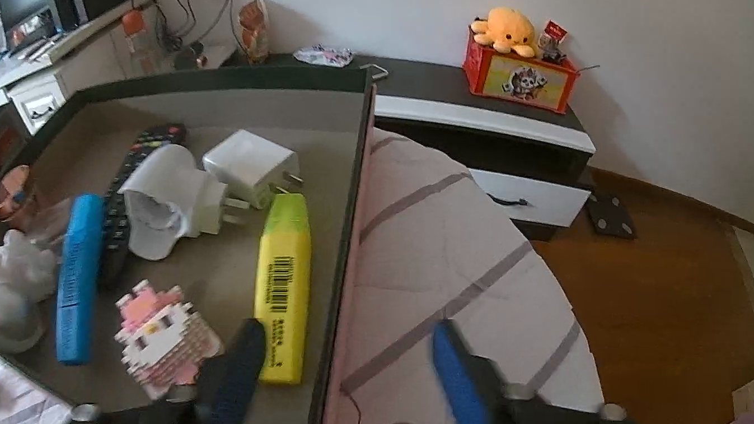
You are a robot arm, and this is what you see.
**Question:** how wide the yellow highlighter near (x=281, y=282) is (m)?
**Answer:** Just about 0.027 m.

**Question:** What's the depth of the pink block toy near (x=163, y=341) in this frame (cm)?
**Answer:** Roughly 12.6 cm.

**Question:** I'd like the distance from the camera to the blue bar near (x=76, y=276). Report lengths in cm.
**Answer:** It's 14.2 cm away.

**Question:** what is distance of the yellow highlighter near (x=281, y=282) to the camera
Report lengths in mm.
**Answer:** Depth: 159 mm.

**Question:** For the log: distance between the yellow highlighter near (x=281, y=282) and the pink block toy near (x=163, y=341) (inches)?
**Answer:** Estimated: 2.4 in.

